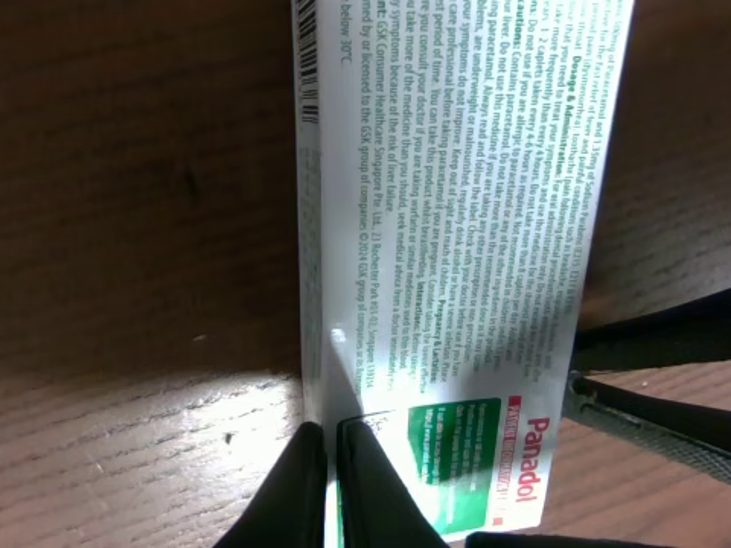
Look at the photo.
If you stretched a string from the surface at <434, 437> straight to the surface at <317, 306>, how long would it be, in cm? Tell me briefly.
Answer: ~3.8 centimeters
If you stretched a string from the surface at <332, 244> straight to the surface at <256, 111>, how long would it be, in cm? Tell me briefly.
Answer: ~3.1 centimeters
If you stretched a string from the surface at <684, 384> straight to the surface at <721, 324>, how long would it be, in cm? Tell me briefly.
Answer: ~6.0 centimeters
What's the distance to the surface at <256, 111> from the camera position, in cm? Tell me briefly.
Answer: Roughly 9.2 centimeters from the viewpoint.
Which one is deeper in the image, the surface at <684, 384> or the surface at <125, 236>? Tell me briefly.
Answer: The surface at <684, 384>.
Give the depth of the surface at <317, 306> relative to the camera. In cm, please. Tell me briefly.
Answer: That's 8.9 centimeters.
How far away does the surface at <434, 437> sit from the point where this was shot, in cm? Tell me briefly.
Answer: That's 10.3 centimeters.
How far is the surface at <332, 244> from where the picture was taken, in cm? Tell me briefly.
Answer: 8.3 centimeters.
